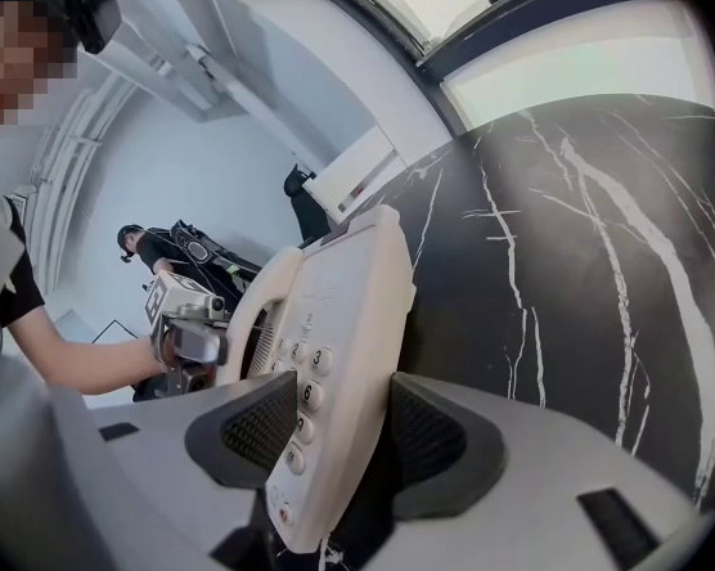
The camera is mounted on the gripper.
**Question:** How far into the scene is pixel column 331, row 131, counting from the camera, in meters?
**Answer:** 0.986 m.

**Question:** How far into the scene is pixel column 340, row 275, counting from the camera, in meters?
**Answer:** 0.126 m.

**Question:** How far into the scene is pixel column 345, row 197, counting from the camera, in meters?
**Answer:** 0.540 m.

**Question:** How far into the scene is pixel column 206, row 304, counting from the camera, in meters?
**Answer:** 0.213 m.

